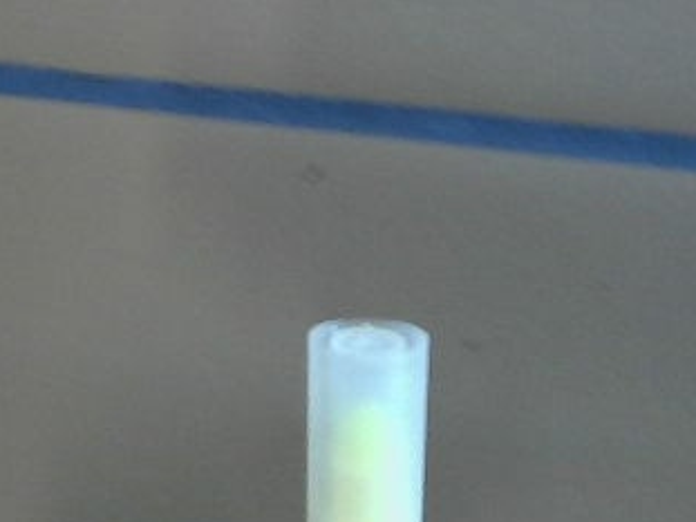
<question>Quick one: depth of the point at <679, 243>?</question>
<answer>approx. 29.3 centimeters</answer>
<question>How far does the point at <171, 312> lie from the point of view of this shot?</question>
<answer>approx. 30.0 centimeters</answer>
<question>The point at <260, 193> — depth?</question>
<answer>approx. 29.9 centimeters</answer>
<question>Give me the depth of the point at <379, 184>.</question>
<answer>approx. 29.7 centimeters</answer>
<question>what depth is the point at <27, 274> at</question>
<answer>approx. 30.2 centimeters</answer>
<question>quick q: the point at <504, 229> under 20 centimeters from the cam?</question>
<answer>nope</answer>
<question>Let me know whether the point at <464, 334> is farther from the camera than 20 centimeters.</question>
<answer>yep</answer>
